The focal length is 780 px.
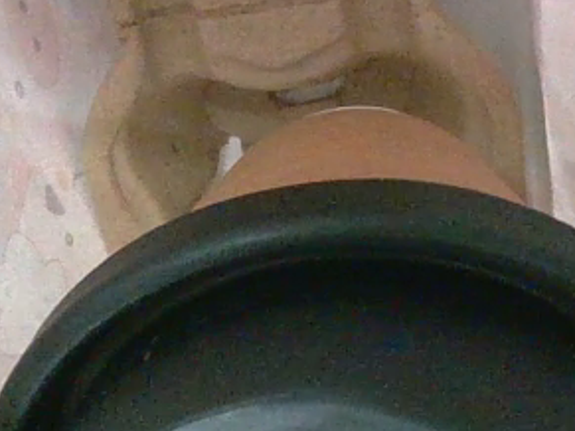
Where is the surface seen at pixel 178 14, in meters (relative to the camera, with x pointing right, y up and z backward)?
(-0.024, 0.044, -0.178)

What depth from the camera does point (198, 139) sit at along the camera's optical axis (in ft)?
0.642

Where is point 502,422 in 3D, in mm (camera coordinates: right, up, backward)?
(18, -17, -62)

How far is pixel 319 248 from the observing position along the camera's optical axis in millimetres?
72

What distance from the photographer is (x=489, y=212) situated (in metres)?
0.073

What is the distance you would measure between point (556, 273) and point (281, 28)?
116 millimetres

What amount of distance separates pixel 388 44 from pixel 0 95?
0.082 metres

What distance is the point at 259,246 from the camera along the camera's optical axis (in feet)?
0.236

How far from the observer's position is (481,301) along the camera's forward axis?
0.239 feet

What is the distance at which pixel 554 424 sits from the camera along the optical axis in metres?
0.064

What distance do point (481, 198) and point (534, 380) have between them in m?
0.018

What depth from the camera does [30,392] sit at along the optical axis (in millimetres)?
81

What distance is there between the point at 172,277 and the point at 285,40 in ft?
0.365

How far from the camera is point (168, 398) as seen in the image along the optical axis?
0.223 ft

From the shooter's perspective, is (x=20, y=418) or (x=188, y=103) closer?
(x=20, y=418)

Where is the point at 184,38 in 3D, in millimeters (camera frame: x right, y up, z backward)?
(-23, 39, -180)

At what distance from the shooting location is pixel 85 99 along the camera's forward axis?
7.77 inches

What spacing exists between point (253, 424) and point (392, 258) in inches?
0.82
